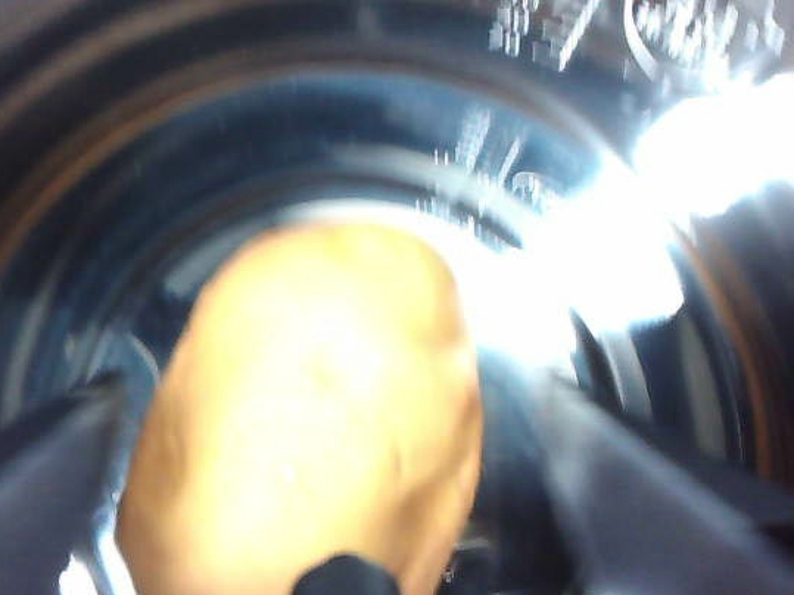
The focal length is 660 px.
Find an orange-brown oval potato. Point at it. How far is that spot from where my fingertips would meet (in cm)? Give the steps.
Where the fingertips would meet: pixel (333, 385), depth ≈ 13.4 cm
Orange-brown oval potato: pixel (311, 435), depth ≈ 9.2 cm
Ahead = object depth - fingertip depth = 9.2 - 13.4 = -4.2 cm
Right of the fingertips ≈ -0.3 cm
Down from the fingertips ≈ -0.1 cm
Straight-line distance = √(ahead² + right² + down²) = √((-4.2)² + (-0.3)² + (-0.1)²) = 4.2 cm
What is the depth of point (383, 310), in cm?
9.9
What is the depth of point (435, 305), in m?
0.102
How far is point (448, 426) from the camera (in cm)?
9.9
